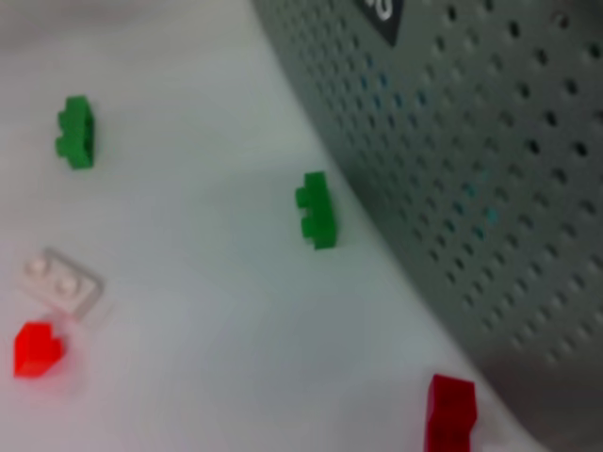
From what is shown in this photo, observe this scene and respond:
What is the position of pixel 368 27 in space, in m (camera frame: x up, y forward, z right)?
(0.065, 0.185, 0.020)

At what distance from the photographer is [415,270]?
0.736 feet

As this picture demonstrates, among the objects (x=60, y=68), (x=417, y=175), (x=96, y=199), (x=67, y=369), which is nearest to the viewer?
(x=417, y=175)

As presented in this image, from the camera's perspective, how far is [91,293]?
0.231 meters

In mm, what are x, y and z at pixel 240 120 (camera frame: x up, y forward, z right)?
(55, 286, -33)

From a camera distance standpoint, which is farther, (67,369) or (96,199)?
(96,199)

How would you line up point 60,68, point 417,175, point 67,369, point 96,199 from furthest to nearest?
point 60,68 > point 96,199 > point 67,369 > point 417,175

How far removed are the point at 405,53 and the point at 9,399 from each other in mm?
185

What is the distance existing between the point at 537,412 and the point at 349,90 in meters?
0.131

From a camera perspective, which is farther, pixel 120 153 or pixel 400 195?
pixel 120 153

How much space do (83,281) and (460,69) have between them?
16.8cm

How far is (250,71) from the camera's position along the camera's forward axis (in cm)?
30.3

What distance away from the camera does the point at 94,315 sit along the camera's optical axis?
0.230 metres

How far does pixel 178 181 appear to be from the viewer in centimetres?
26.6

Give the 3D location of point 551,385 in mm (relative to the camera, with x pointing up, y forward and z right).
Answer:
(-47, 173, 73)

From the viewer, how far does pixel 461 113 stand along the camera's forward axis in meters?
0.158

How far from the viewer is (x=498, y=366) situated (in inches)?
7.80

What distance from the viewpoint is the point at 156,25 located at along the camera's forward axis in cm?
31.6

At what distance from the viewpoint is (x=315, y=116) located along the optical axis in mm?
259

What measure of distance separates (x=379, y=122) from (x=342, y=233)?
0.222 feet

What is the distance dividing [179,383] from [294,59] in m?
0.148

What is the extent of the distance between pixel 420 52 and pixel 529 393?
114 mm
